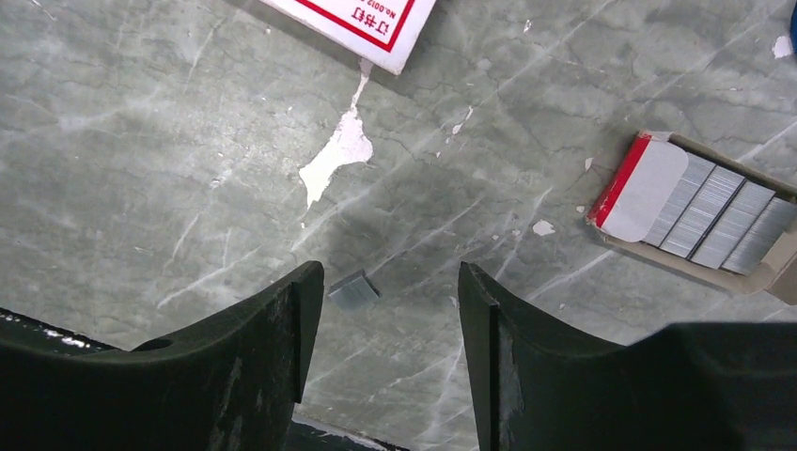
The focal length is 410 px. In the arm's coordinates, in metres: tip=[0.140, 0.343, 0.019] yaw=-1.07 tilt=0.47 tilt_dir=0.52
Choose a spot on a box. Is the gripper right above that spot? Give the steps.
Box: pixel (773, 277)
Where the gripper would land: (391, 257)
Offset right in the image: about 0.148 m
Offset up in the image: about -0.005 m
Image right, in the arm's axes = (cos(yaw), sin(yaw)) = (cos(-1.07), sin(-1.07)) = (0.480, -0.877)
Image up, in the arm's axes = (-sin(yaw), cos(yaw)) = (0.877, 0.480)
Move = offset right * image right + offset up * image up = 0.148 * (0.480, -0.877) + (-0.005) * (0.877, 0.480) = (0.067, -0.132) m
Goal = tip + move = (0.140, 0.343) + (0.067, -0.132) = (0.207, 0.211) m
Distance to move = sqrt(0.067^2 + (-0.132)^2) = 0.148 m
Lined up (within 0.02 m)? 0.148 >= 0.02, so no
